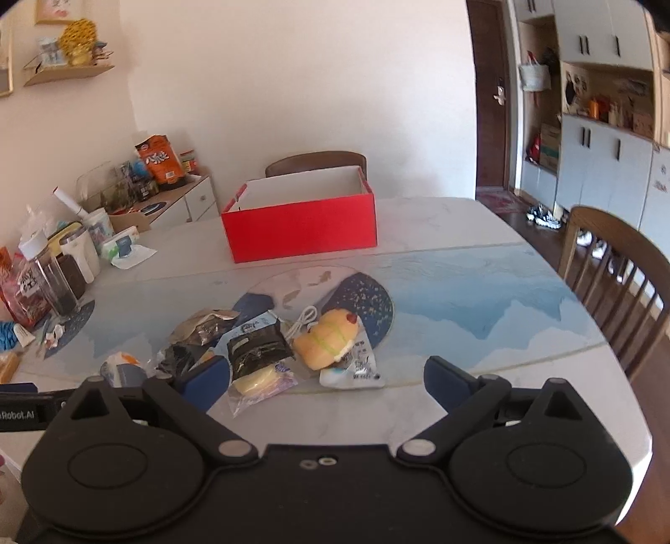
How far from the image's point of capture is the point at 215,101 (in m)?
1.169

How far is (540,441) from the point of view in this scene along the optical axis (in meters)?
0.051

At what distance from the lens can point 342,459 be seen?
5.5 cm

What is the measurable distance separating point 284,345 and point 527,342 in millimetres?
302

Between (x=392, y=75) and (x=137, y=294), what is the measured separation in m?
1.272

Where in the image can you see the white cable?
(304, 319)

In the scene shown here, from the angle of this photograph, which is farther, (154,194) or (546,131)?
(546,131)

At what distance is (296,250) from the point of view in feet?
1.920

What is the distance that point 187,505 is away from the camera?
0.039 metres

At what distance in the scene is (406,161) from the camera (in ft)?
4.385

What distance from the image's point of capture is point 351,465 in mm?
53

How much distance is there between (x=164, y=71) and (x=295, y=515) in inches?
65.07

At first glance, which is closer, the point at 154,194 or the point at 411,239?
the point at 411,239

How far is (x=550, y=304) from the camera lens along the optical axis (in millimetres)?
385

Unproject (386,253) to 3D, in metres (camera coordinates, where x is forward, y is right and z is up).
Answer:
(0.559, 0.104, 0.059)

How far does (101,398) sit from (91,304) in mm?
675

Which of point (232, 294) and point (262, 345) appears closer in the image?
point (262, 345)

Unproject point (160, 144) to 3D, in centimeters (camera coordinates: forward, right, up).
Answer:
(105.5, -69.9, 58.7)
